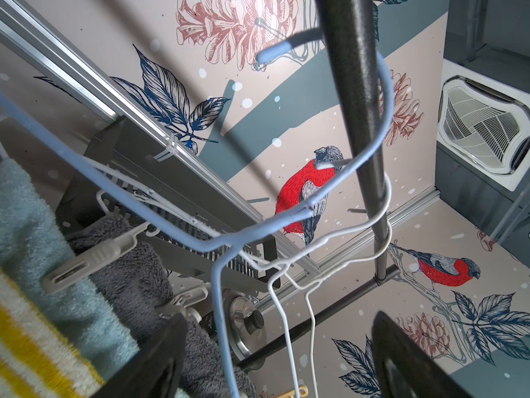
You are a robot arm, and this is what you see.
| the whitish clothespin near column 114, row 247 side relative to gripper (left/right) | left |
| forward fingertip travel left to the whitish clothespin near column 114, row 247 (cm) | 5.7 |
| the dark grey towel near column 132, row 282 depth (cm) | 20.3 |
| gripper tip distance to the light blue towel near column 17, row 250 (cm) | 18.2 |
| the dark grey towel near column 132, row 282 offset left or right of the fingertips (cm; count left as positive) | 13.3 |
